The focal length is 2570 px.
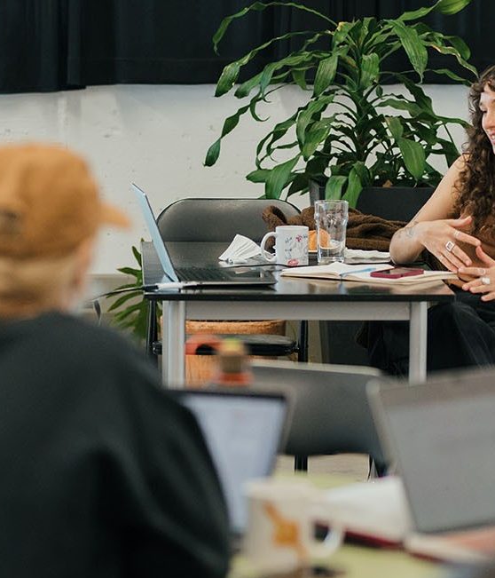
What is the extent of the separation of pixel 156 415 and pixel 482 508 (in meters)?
0.50

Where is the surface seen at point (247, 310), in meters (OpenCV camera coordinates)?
(0.00, 0.05, 6.11)

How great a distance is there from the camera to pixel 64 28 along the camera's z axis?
1071cm

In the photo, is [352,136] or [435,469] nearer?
[435,469]

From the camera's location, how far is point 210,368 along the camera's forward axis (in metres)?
8.63

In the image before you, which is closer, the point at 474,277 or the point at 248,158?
the point at 474,277

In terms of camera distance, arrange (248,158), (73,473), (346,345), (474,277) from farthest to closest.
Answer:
1. (248,158)
2. (346,345)
3. (474,277)
4. (73,473)

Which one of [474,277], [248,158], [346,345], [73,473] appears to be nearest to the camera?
[73,473]

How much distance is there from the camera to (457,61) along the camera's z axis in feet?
35.4

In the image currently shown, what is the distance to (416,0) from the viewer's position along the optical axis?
10688 millimetres

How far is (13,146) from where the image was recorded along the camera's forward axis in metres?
2.97

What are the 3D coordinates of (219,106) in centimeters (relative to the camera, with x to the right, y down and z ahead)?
(-12, -78, 1091)

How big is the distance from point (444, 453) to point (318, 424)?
55.0 inches

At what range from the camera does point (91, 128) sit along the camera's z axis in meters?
10.9

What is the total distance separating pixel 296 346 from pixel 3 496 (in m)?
5.54

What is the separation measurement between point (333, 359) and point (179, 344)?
3083mm

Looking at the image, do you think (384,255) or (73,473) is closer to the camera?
(73,473)

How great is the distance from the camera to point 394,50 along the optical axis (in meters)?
9.88

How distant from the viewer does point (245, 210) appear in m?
8.52

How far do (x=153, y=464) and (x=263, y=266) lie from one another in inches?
162

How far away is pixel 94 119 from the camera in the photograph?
430 inches

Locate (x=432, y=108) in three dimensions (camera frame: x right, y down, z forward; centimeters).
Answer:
(74, -72, 1030)

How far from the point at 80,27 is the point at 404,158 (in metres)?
2.00
